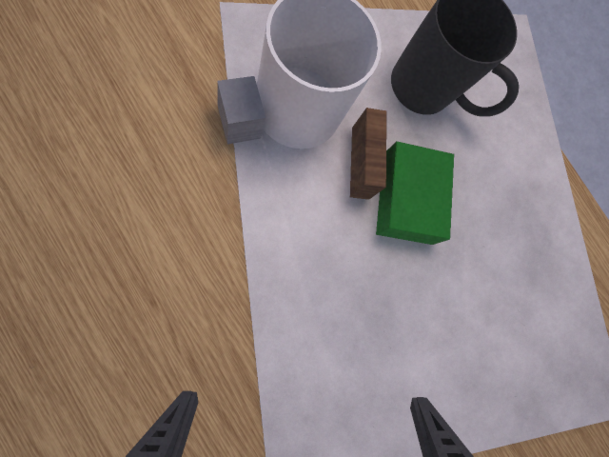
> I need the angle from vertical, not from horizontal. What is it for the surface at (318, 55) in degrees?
approximately 0°
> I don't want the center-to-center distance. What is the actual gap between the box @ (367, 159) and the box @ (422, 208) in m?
approximately 0.010m
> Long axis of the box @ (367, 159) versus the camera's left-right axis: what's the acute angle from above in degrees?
approximately 87°
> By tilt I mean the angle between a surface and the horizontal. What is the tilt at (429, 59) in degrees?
approximately 89°
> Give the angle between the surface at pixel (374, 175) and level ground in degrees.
approximately 0°
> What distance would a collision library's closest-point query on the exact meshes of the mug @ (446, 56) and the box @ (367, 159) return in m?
approximately 0.050m
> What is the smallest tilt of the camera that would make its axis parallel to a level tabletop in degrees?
approximately 74°
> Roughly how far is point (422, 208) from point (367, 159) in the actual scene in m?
approximately 0.071m
